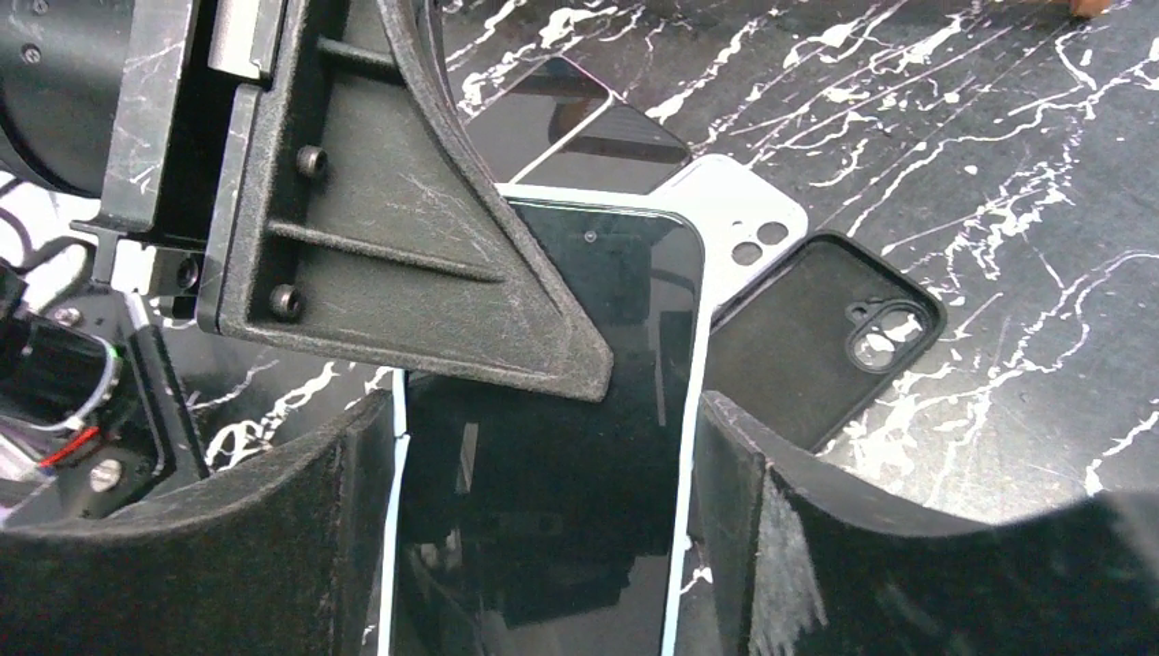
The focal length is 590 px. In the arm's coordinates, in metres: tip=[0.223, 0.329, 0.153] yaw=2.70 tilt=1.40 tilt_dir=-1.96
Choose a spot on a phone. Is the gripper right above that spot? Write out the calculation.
Phone: pixel (615, 315)
Where the gripper would land: (549, 404)
Gap right in the image ≈ 0.022 m
Gap up in the image ≈ 0.015 m
Image right, in the arm's axes = (cos(yaw), sin(yaw)) = (cos(2.70), sin(2.70)) = (-0.904, 0.427)
Image up, in the arm's axes = (-sin(yaw), cos(yaw)) = (-0.427, -0.904)
Move = gap right × image right + gap up × image up = 0.022 × (-0.904, 0.427) + 0.015 × (-0.427, -0.904) = (-0.026, -0.004) m
Target = tip + move = (0.223, 0.329) + (-0.026, -0.004) = (0.197, 0.325) m
Length of the move = √((-0.026)² + (-0.004)²) = 0.026 m
Lined up (within 0.02 m)? 0.026 ≥ 0.02, so no
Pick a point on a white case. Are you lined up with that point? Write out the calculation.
White case: pixel (745, 226)
Where the gripper would land: (549, 404)
Gap right in the image ≈ 0.062 m
Gap up in the image ≈ 0.140 m
Image right, in the arm's axes = (cos(yaw), sin(yaw)) = (cos(2.70), sin(2.70)) = (-0.904, 0.427)
Image up, in the arm's axes = (-sin(yaw), cos(yaw)) = (-0.427, -0.904)
Move = gap right × image right + gap up × image up = 0.062 × (-0.904, 0.427) + 0.140 × (-0.427, -0.904) = (-0.116, -0.100) m
Target = tip + move = (0.223, 0.329) + (-0.116, -0.100) = (0.107, 0.229) m
Length of the move = √((-0.116)² + (-0.100)²) = 0.153 m
Lined up (within 0.02 m)? 0.153 ≥ 0.02, so no
